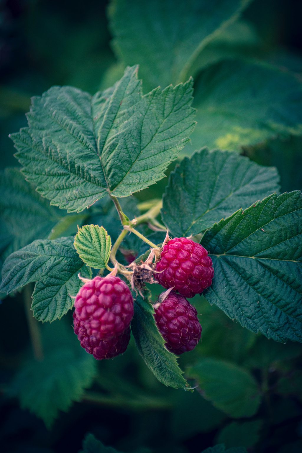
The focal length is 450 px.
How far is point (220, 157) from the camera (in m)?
0.17
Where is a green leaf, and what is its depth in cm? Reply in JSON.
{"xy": [102, 140], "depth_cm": 15.5}
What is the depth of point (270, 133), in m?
0.21
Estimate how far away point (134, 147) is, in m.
0.15
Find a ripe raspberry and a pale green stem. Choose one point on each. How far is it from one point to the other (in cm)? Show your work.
Ripe raspberry: at (104, 307), depth ≈ 12.5 cm
Pale green stem: at (141, 236), depth ≈ 14.2 cm
Offset in the image plane ≈ 2.2 cm
Depth offset = 14.2 - 12.5 = 1.7 cm
Distance = √(offset in the image plane² + depth offset²) = √(2.2² + 1.7²) = 2.8 cm
